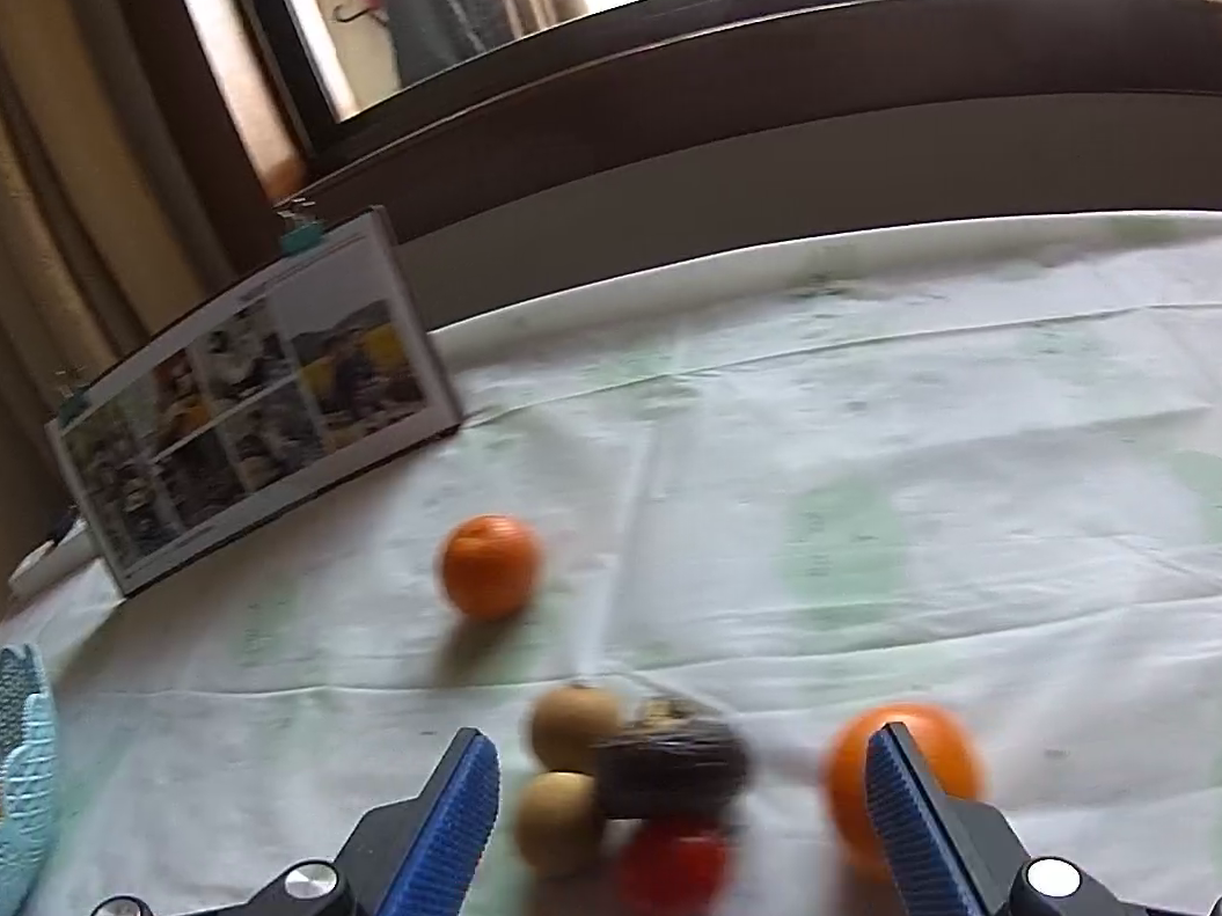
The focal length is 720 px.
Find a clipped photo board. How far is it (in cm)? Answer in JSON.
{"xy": [305, 373], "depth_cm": 37.2}
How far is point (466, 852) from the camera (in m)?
0.097
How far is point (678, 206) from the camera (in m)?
0.655
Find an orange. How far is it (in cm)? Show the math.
Position in the image: (491, 556)
Endpoints: (490, 514), (490, 620)
Span in pixels = 620 − 514 = 106 px
Physical span ≈ 3.9 cm
Depth = focal length × physical span ÷ span in pixels = 720 × 3.9 ÷ 106 = 26.5 cm
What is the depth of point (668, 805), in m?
0.157
